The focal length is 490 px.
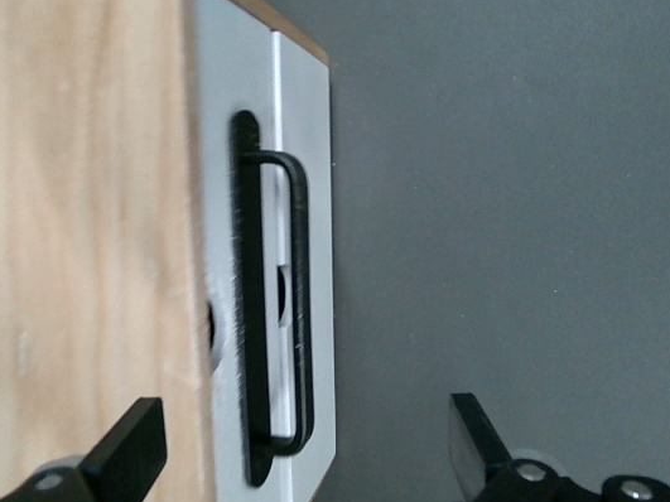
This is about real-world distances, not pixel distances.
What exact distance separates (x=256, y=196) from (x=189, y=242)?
0.06 m

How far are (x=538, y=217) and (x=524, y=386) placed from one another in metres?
0.13

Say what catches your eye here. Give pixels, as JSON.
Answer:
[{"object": "closed drawer", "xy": [312, 251]}]

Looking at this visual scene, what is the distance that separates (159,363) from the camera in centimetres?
22.3

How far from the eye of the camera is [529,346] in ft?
1.25

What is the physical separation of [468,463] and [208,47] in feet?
0.64

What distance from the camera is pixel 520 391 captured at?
0.39 metres

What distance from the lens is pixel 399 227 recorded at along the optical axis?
39.7cm

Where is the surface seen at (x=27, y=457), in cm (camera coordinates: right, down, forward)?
(-16.0, 10.7, 25.5)

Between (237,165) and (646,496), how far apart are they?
0.20 metres

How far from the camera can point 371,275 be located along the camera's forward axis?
0.41 m

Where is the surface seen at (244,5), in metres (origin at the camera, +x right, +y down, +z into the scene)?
(-0.047, -0.126, 0.248)

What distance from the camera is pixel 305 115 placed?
33.9 centimetres

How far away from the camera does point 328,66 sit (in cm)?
39.3

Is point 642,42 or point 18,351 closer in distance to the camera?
point 18,351

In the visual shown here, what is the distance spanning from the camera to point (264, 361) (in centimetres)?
27.9

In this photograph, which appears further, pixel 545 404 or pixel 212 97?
pixel 545 404
